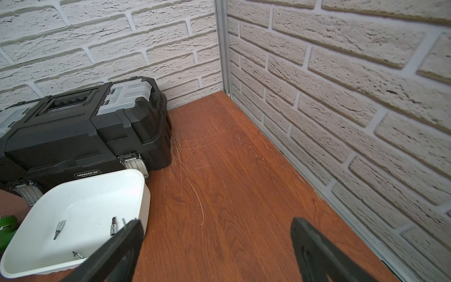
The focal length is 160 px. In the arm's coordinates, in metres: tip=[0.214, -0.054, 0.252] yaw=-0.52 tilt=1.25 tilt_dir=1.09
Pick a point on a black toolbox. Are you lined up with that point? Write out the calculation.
Black toolbox: at (87, 132)
Going straight down, the gripper lands at: (236, 280)
Offset right in the picture ≈ -0.276 m
Offset up in the picture ≈ 0.199 m
Picture right, in the arm's axes = (cos(yaw), sin(yaw)) = (cos(-0.52), sin(-0.52)) = (0.868, -0.497)
Picture up, in the arm's axes = (-sin(yaw), cos(yaw)) = (0.497, 0.868)
Move = offset right * picture right + offset up * picture up = -0.276 * (0.868, -0.497) + 0.199 * (0.497, 0.868) = (-0.141, 0.310) m
New position = tip + move = (0.214, -0.054) + (-0.141, 0.310) = (0.073, 0.256) m
Distance to move = sqrt((-0.141)^2 + 0.310^2) = 0.341 m
Lined up (within 0.02 m)? 0.341 >= 0.02, so no
